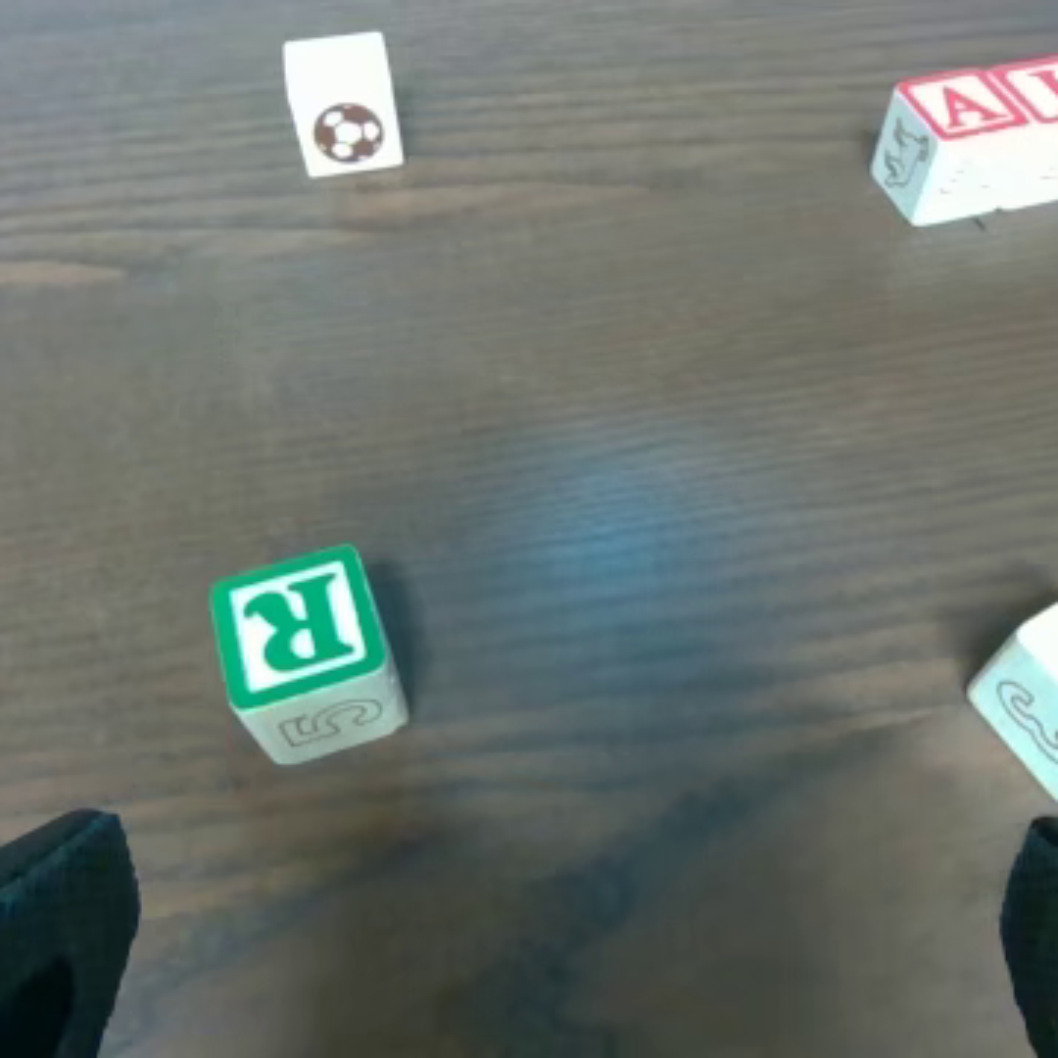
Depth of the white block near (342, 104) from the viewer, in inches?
11.1 in
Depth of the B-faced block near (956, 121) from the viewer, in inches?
10.6 in
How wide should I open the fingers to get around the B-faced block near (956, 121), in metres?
0.037 m
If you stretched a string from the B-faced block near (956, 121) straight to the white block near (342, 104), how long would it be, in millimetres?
179 mm
